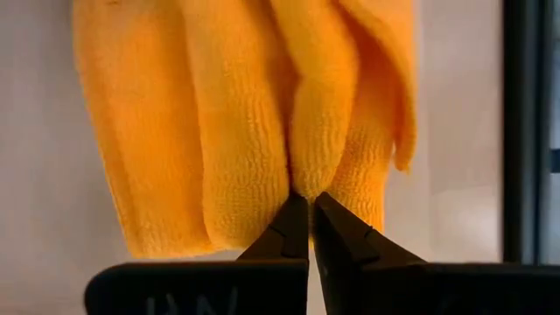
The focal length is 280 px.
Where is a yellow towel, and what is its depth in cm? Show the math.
Position in the image: (249, 92)
Edges: (94, 128), (415, 128)
Span in pixels = 415 - 94 = 321 px
Actual span ~ 12.2 cm
Depth = focal length * actual span / span in pixels = 280 * 12.2 / 321 = 10.6 cm
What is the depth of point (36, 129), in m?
0.095
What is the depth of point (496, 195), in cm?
14.7
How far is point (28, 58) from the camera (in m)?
0.093
